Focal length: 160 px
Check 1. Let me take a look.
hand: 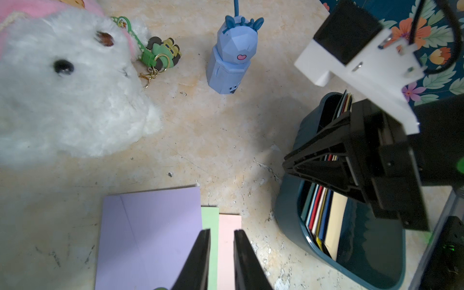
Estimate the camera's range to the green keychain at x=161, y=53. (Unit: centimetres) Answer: 24.7
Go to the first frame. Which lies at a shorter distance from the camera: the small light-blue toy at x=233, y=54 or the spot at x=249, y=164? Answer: small light-blue toy at x=233, y=54
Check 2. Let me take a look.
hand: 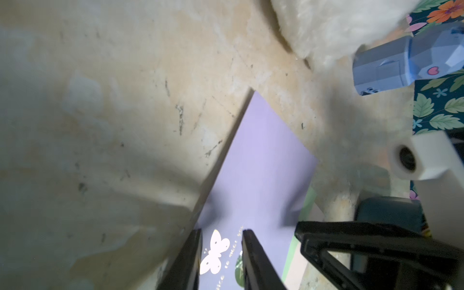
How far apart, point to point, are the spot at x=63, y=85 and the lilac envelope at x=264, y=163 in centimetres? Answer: 12.7
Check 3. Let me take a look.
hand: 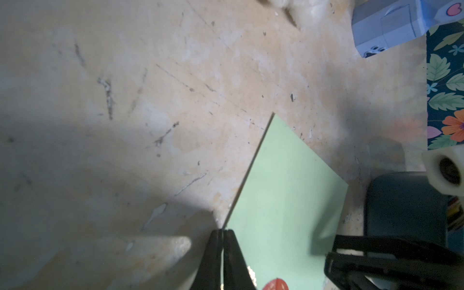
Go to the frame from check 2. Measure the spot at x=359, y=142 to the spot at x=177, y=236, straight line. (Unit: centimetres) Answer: 30.1
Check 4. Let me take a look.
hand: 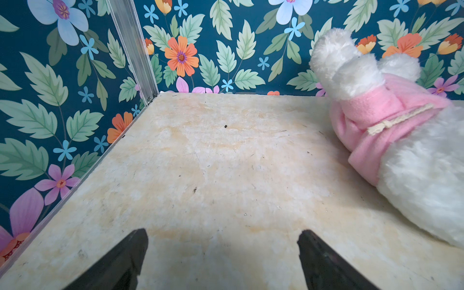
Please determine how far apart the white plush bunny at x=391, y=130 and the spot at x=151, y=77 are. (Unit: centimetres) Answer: 46.9
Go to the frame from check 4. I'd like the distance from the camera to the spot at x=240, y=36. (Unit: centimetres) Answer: 35.3
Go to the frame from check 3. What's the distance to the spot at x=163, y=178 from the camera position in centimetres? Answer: 8.2
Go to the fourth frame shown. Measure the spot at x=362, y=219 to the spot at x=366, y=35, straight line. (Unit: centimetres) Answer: 34.9
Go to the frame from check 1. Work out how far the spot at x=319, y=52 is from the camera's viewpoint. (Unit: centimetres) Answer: 10.2
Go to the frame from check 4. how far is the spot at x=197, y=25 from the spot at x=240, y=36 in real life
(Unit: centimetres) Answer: 9.4
